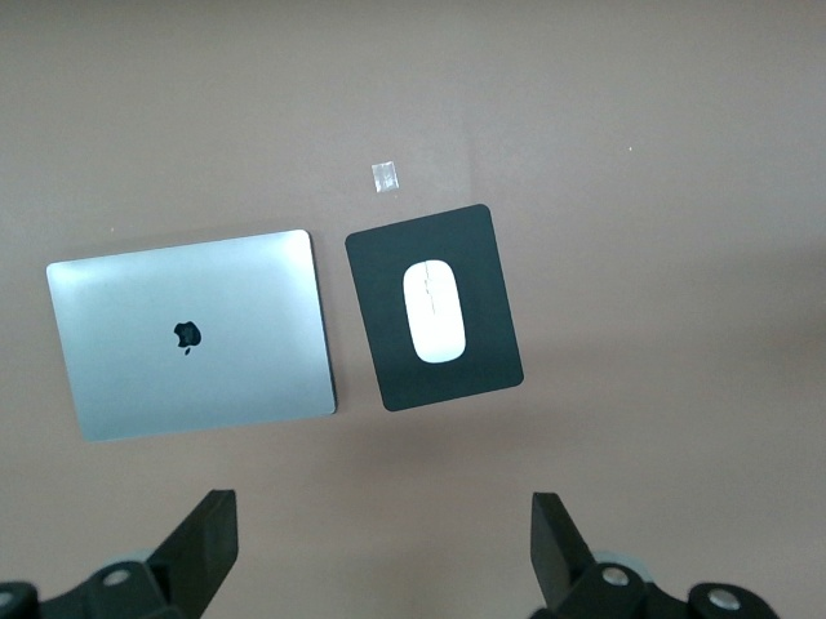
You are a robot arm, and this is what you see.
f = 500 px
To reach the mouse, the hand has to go right.
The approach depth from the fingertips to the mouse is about 39.5cm.
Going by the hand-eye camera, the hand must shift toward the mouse up.
